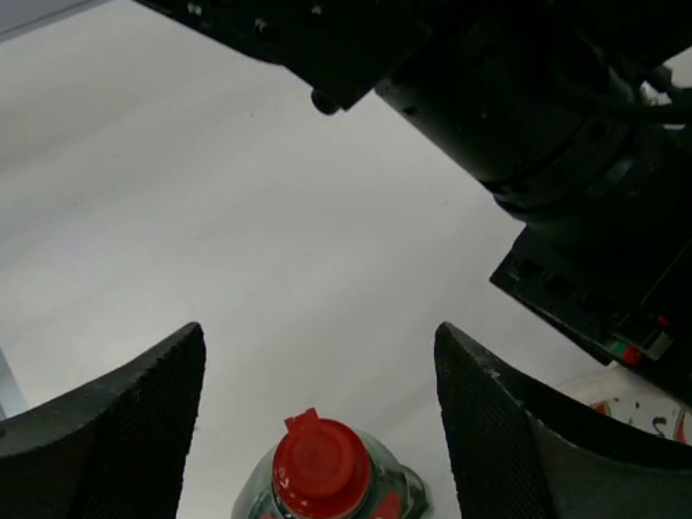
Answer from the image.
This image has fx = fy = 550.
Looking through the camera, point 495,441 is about 9.8 cm away.
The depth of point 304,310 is 40.8 cm.
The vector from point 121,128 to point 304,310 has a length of 26.6 cm.
